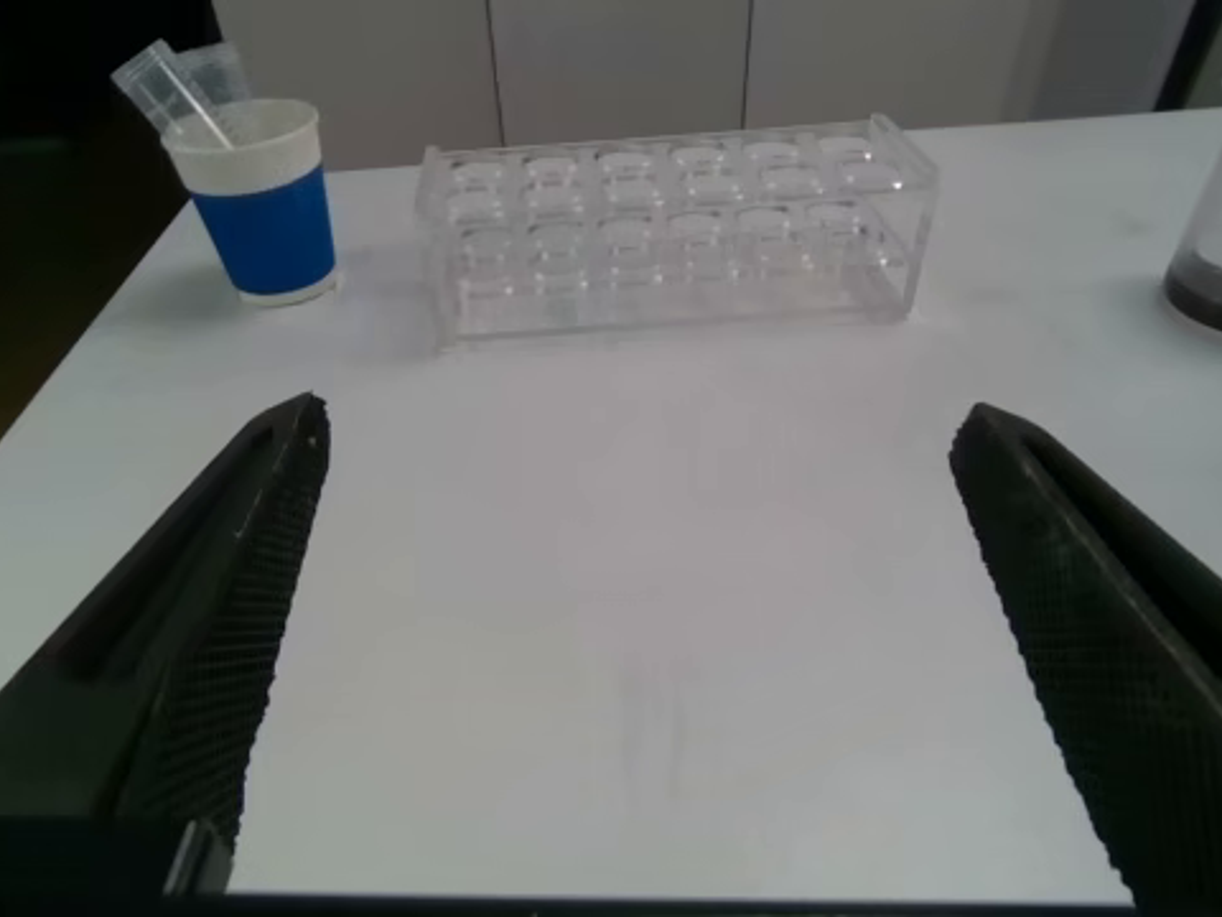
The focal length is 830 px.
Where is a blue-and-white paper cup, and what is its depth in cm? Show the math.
Pixel: (253, 182)
Edges: (237, 102), (262, 304)
Span in the image = √((262 − 237)² + (304 − 102)²) = 204 px
True span ≈ 10.7 cm
Depth = focal length × true span / span in the image = 830 × 10.7 / 204 = 43.5 cm
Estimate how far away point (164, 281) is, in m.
0.49
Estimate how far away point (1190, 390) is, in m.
0.35
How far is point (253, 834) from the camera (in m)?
0.23
